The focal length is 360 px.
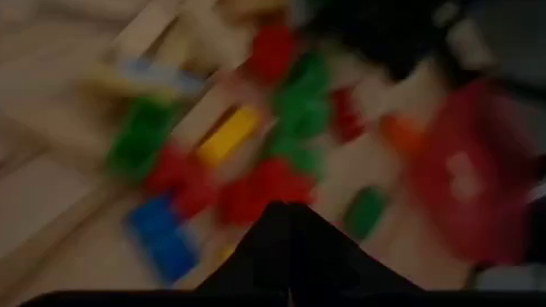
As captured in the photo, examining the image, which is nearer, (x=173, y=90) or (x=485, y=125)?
(x=173, y=90)

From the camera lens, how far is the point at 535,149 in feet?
2.120

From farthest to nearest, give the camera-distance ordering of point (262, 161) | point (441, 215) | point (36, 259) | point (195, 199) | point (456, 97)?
point (456, 97)
point (441, 215)
point (262, 161)
point (195, 199)
point (36, 259)

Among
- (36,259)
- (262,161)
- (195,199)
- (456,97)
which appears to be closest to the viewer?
(36,259)

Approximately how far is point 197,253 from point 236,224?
0.135ft

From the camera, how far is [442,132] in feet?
1.895

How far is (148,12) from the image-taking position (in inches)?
12.64

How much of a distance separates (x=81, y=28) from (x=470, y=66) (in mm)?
621

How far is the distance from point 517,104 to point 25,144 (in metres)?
0.702

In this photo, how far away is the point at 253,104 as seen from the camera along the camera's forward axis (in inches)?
14.18

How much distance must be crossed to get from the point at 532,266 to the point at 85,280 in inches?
31.12

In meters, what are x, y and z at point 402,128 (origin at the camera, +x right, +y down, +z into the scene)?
(0.177, -0.034, 0.504)

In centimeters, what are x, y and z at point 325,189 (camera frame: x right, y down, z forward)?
(6.0, 4.2, 41.6)

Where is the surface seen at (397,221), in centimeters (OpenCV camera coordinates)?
(16.1, 8.9, 47.6)

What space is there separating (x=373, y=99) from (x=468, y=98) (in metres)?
0.226

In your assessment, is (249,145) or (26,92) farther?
(249,145)

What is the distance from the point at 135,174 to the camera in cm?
26.5

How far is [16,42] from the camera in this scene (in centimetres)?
26.4

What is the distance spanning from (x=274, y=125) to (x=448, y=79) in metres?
0.427

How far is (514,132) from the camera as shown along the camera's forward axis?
0.642 meters

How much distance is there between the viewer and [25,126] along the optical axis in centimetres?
24.2

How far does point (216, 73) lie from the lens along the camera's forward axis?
347 millimetres

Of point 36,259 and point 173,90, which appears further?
point 173,90
